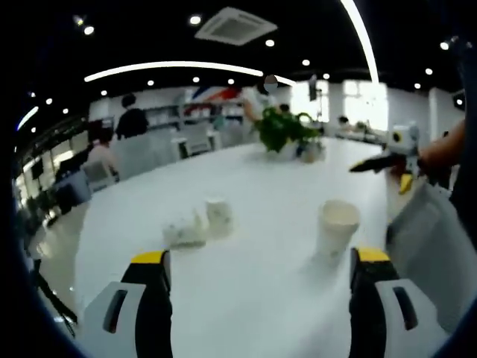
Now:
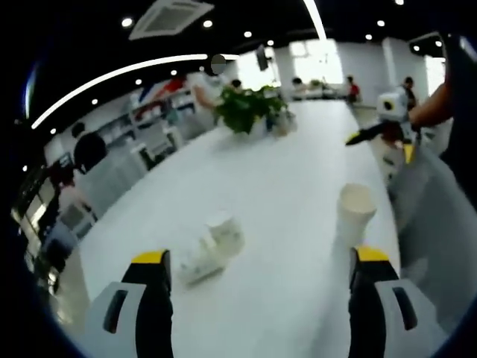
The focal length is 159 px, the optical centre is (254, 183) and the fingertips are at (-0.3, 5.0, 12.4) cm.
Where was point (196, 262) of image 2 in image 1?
[183, 226]
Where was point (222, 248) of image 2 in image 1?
[213, 229]
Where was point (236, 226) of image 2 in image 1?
[229, 211]
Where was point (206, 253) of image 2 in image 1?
[195, 224]
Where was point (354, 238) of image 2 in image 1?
[335, 252]
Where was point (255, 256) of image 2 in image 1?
[239, 244]
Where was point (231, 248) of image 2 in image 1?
[219, 231]
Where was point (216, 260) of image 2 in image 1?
[200, 234]
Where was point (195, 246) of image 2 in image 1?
[189, 215]
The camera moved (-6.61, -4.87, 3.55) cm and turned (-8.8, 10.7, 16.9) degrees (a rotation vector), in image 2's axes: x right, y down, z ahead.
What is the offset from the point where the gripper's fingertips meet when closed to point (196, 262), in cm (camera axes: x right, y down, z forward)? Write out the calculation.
Same point in image 1: (183, 226)
Lens distortion: too large to triangulate
Depth by eye ≈ 24.1 cm
Right of the camera ≈ -10.2 cm
Down from the camera ≈ 13.8 cm
From the fingertips = (right, down, depth) - fingertips = (-10.2, 13.8, 24.1) - (-0.3, 5.0, 12.4) = (-9.9, 8.8, 11.7) cm
Would closing now pinch that exact spot? no
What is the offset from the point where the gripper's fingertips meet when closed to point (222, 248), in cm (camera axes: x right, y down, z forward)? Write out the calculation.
Same point in image 1: (213, 229)
Lens distortion: small
With the camera's turn undone = (213, 229) rotated by (8.8, -10.7, -16.9) degrees = (194, 220)
Parallax in x = 194 - 222 = -28 px
Pixels from centre = 194 - 254 = -60 px
Depth = (focal length · move right - pixels from centre · move ahead) / parallax = (159 · (-6.61) - (-60) · 3.55) / (-28) = (-1050.99 - (-213)) / (-28) = -837.99 / (-28) = 29.9 cm
Right of the camera ≈ -6.5 cm
Down from the camera ≈ 13.2 cm
From the fingertips = (right, down, depth) - fingertips = (-6.5, 13.2, 29.9) - (-0.3, 5.0, 12.4) = (-6.2, 8.2, 17.5) cm
Would closing now pinch that exact spot? no
